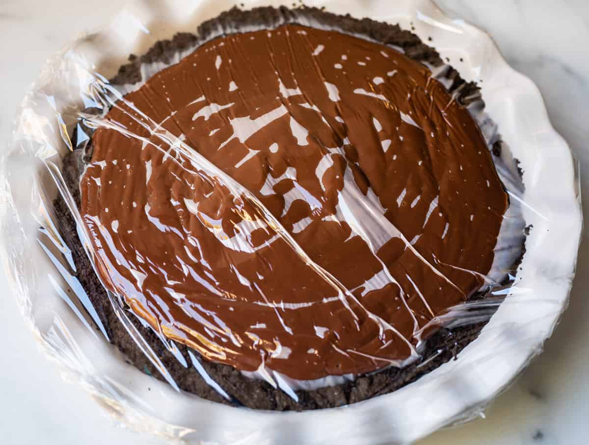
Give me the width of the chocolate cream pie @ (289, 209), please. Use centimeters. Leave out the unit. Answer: 21.5
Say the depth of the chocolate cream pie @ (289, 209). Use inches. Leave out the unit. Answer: 15.8
